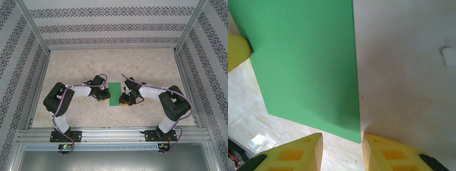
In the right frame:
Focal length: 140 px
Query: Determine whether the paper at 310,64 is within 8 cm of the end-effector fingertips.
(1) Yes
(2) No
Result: (1)
